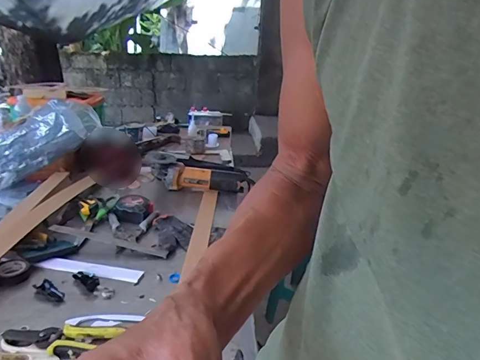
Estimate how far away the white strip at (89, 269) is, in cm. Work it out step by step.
Endpoints: (43, 261), (141, 277)
True size ≈ 18.2 cm
Size in pixels = √((141 − 43)² + (277 − 261)²) = 99 px
Focal length ≈ 390 px
Distance = focal length × true size ÷ size in pixels = 390 × 18.2 ÷ 99 = 71.7 cm
